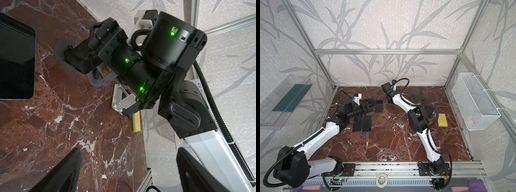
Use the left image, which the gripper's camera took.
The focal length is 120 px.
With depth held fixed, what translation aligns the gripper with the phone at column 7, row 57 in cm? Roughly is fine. left: 22 centimetres, up: 4 centimetres
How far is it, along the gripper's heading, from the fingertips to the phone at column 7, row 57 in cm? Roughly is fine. ~15 centimetres
